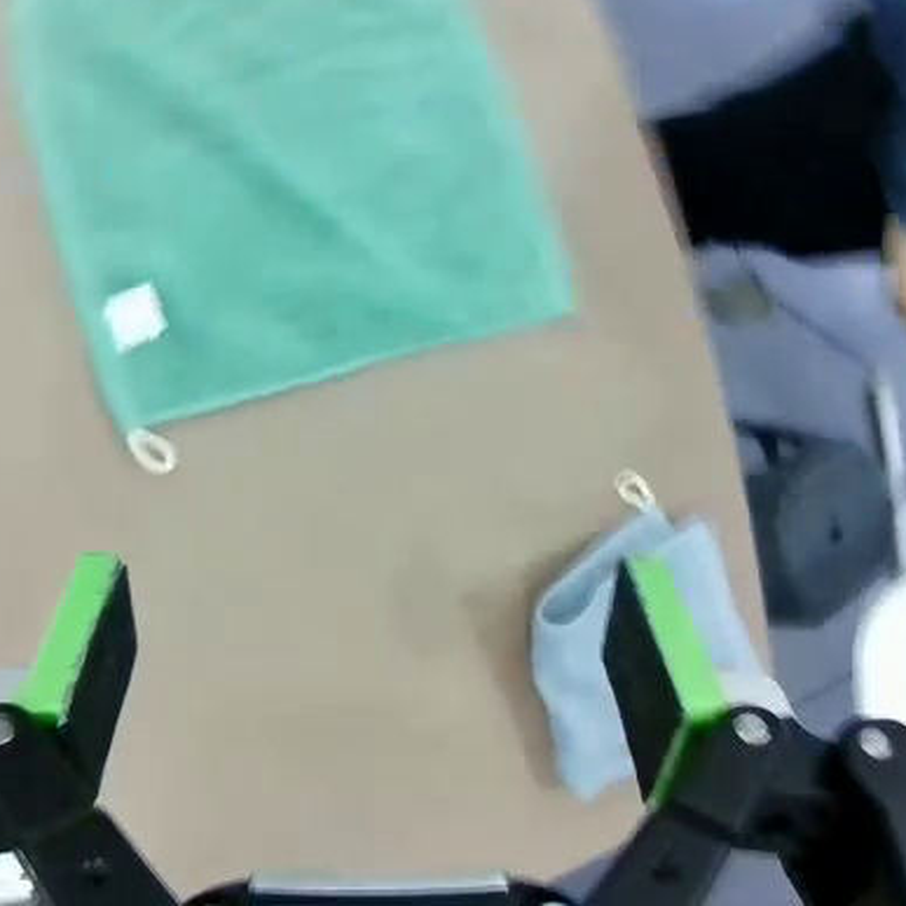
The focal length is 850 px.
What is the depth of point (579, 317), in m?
0.615
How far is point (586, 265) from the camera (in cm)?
62.0
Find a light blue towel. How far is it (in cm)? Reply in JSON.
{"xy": [567, 630], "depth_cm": 54.2}
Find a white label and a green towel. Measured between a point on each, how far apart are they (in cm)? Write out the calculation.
White label: at (136, 319), depth ≈ 53.2 cm
Green towel: at (293, 190), depth ≈ 56.3 cm
Gap in the image plane ≈ 13.2 cm
Depth gap = 56.3 - 53.2 = 3.1 cm
Distance = √(gap in the image plane² + depth gap²) = √(13.2² + 3.1²) = 13.6 cm
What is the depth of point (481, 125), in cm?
60.4
